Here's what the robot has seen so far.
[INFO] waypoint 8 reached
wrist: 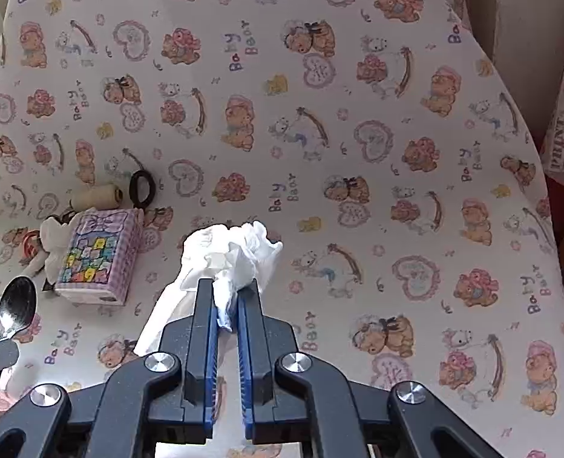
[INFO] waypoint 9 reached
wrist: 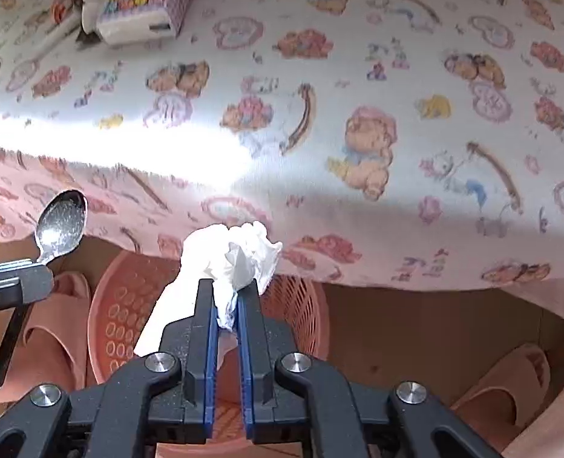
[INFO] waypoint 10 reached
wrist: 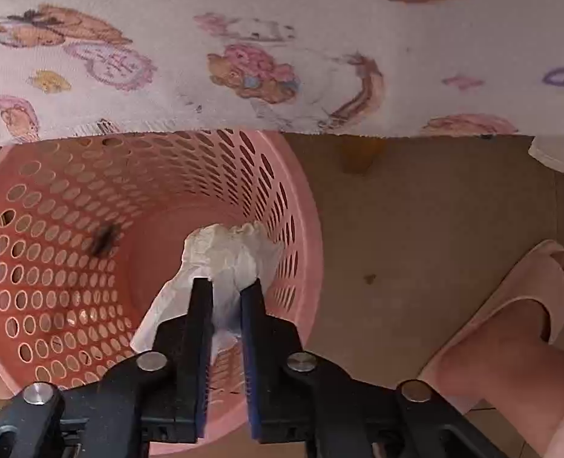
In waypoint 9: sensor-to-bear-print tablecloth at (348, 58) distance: 18.3 centimetres
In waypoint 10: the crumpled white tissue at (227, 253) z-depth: 12.6 centimetres
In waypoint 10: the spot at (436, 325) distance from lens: 40.1 centimetres
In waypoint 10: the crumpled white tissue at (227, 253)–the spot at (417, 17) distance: 9.8 centimetres
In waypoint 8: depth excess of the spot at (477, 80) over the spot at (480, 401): 6.1 centimetres
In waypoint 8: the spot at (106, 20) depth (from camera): 24.4 centimetres
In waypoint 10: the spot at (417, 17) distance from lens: 4.4 centimetres
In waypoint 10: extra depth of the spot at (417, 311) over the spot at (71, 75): 31.2 centimetres
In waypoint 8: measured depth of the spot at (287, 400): 7.3 centimetres
